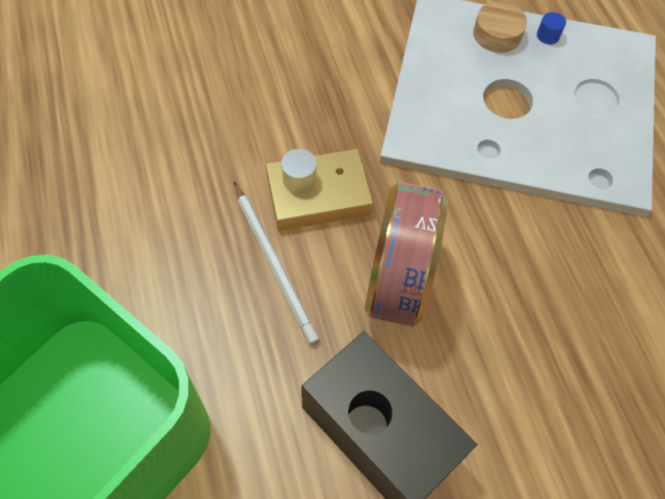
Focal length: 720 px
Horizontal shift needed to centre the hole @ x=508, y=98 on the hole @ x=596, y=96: 2.7 inches
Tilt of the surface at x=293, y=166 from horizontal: 0 deg
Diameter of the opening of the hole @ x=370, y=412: 1.0 inches
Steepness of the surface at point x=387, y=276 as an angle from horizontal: 47 deg
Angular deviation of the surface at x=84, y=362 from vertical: 90 deg
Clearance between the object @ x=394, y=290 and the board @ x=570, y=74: 2.1 inches
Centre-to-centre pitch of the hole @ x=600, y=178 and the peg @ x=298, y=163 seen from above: 8.4 inches
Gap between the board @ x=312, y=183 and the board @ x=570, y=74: 0.6 inches
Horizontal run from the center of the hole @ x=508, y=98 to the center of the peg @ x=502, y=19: 2.5 inches
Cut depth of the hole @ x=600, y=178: 0.3 inches
